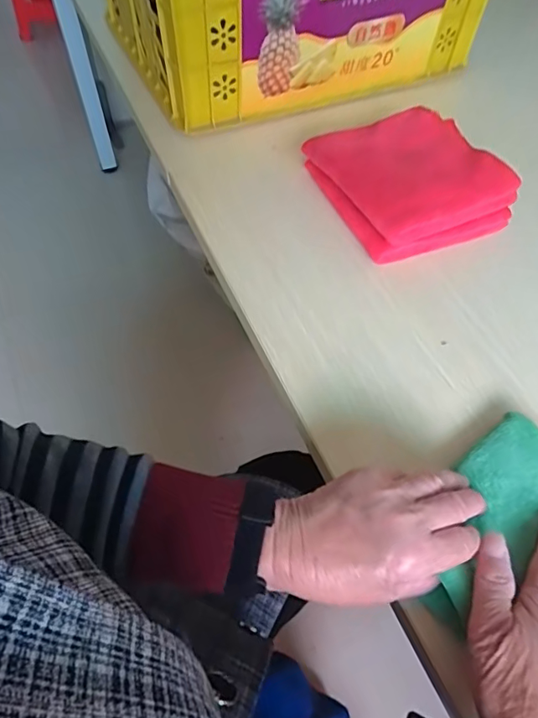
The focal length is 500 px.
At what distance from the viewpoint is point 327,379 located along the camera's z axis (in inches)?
17.66

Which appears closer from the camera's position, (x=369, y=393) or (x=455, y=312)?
(x=369, y=393)

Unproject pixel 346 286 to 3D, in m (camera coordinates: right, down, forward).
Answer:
(0.082, -0.076, 0.529)

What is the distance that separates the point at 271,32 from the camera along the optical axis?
61.1cm

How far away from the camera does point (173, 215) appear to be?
1.60 m

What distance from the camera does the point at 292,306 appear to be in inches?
21.11

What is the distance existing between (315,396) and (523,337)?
21.5 centimetres

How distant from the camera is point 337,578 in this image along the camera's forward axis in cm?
29.7

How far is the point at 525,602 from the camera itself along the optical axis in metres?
0.30

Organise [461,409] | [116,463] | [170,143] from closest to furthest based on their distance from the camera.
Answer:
1. [116,463]
2. [461,409]
3. [170,143]

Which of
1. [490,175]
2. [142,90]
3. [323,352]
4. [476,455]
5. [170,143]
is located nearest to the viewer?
[476,455]

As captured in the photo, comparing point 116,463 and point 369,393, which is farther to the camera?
point 369,393

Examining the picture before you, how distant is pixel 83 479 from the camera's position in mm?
296

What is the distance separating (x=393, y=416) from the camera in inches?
16.79

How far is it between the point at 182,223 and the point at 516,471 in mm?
1407

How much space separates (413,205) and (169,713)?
46.7cm

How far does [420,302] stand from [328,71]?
39.8 centimetres

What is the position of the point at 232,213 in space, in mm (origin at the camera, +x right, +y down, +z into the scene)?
(-47, -188, 651)

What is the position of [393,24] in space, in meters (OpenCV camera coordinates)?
(0.170, -0.455, 0.686)

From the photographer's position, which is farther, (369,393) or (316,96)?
(316,96)

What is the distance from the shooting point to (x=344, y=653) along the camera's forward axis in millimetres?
1016

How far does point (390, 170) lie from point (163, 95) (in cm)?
39.1

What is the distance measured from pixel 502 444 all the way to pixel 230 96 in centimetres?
54.8
